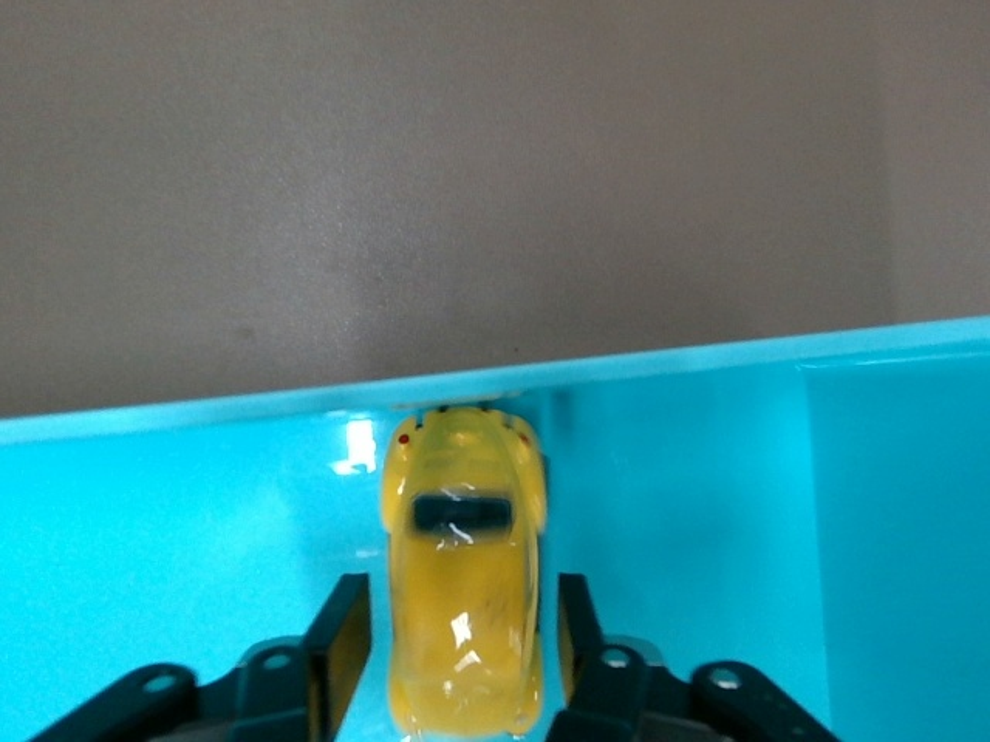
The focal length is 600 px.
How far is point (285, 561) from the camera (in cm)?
19.6
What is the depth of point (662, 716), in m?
0.105
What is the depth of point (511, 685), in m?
0.137
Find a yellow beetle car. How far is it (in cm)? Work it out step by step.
Position in the image: (463, 580)
Edges: (390, 571), (539, 571)
Size in the image = 539 - 390 = 149 px
Real size ≈ 3.6 cm
Distance = focal length × real size / size in the image = 600 × 3.6 / 149 = 14.5 cm
